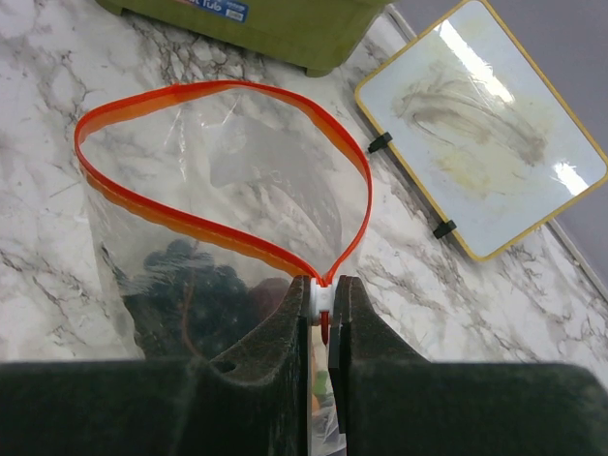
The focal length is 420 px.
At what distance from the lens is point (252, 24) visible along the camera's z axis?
501 millimetres

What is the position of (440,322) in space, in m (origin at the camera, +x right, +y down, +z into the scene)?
(0.176, 0.121, 0.520)

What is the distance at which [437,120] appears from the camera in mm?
548

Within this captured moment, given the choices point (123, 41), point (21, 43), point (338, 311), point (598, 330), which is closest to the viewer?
point (338, 311)

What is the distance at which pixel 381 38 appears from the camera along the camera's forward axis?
26.99 inches

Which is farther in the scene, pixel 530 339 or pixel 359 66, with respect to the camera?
pixel 359 66

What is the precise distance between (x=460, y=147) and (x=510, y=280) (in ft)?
0.700

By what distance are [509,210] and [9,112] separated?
57.2 cm

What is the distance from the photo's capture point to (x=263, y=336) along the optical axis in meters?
0.091

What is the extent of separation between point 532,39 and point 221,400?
2.306 feet

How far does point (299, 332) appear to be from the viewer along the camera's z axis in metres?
0.096

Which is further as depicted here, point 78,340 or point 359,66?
point 359,66

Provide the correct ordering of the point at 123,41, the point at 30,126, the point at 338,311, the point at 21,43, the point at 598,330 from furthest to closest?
the point at 598,330 > the point at 123,41 > the point at 21,43 > the point at 30,126 > the point at 338,311

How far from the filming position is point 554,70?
1.893ft

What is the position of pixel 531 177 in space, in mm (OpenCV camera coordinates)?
(295, -66, 516)

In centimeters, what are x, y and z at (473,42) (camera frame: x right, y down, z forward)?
(22.3, -24.4, 52.8)

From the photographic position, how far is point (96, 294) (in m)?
0.408

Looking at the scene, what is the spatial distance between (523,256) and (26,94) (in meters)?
0.664

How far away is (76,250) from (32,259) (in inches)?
1.38

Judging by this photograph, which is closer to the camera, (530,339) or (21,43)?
(21,43)

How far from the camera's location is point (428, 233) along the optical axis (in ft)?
1.861

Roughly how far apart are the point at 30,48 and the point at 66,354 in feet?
1.064

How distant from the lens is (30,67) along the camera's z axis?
46.7cm
